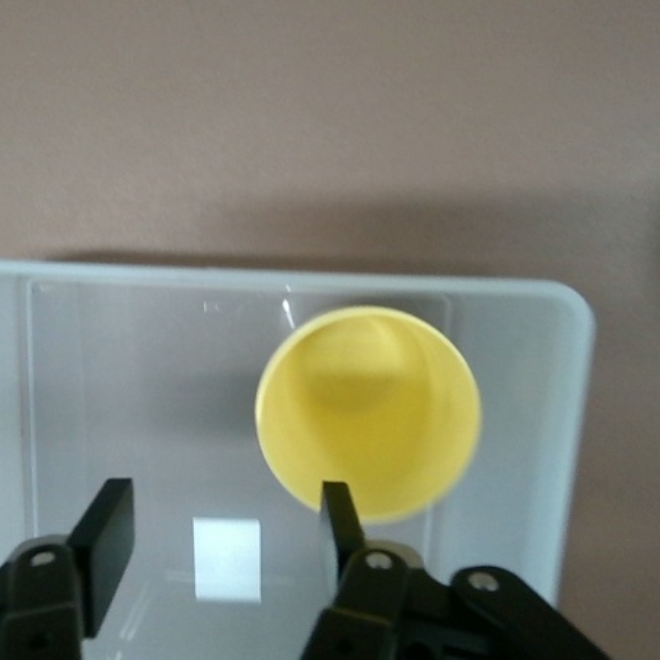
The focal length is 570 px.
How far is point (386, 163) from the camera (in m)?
0.266
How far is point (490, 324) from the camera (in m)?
0.272
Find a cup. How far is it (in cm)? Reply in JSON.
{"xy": [369, 404], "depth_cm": 27.7}
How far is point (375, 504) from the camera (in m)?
0.208
